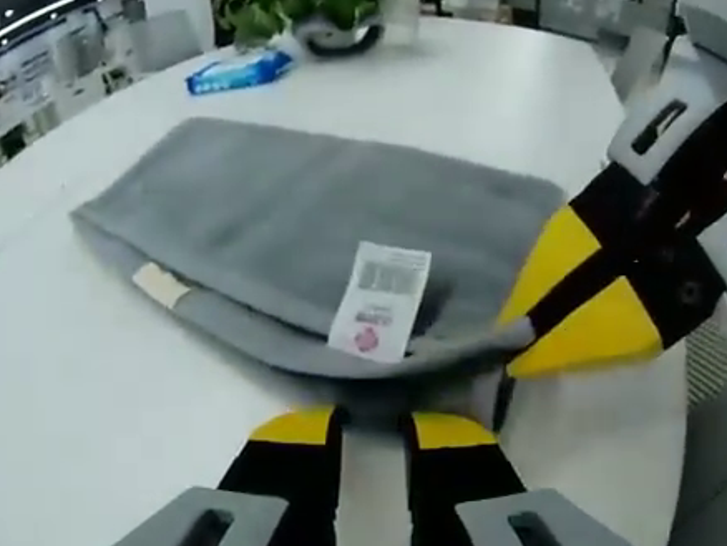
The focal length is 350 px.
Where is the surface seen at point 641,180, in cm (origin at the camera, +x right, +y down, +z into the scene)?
(8.7, -2.8, 8.1)

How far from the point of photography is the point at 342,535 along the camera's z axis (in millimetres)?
95

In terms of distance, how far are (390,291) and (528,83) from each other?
503mm

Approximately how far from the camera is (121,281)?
18.7 centimetres

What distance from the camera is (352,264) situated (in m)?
0.167

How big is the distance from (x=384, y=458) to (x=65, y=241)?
0.306 metres

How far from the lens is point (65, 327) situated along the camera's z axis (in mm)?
160

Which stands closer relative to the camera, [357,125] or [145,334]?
[145,334]

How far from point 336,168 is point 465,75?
38.2 centimetres

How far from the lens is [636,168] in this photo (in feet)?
0.273

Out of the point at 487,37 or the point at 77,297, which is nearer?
the point at 77,297

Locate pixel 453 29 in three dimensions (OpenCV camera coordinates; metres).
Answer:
(0.312, -0.836, 0.970)

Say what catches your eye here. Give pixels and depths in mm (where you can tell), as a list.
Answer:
- blue packet [241, 72]: 470 mm
- white label [380, 302]: 142 mm
- folded grey towel [304, 216]: 196 mm
- white table [20, 375]

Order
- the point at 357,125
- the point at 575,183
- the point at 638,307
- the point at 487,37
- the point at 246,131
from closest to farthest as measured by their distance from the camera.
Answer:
the point at 638,307 < the point at 575,183 < the point at 246,131 < the point at 357,125 < the point at 487,37

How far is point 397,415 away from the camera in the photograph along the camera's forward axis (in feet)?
0.401

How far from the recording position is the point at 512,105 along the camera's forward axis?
0.369 meters

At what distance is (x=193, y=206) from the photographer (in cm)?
21.0

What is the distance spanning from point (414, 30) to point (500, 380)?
720 millimetres
